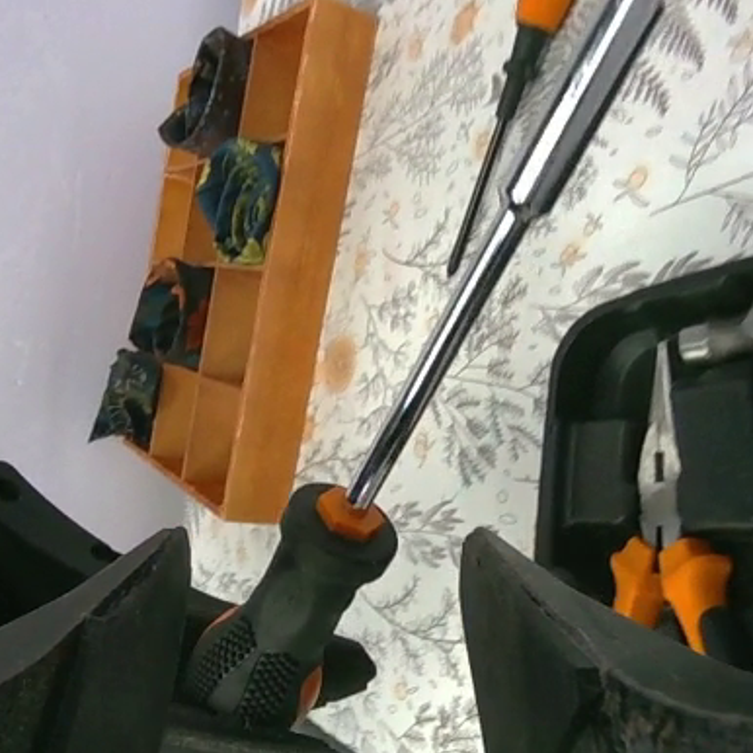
**Suppose the screwdriver at <547, 14> were carried across to the other side of the gripper. Would the gripper then be to the right of it, as the camera sees it?**
yes

**Which edge of the image, right or left, is the screwdriver at <547, 14> closer to than the gripper is?**
right

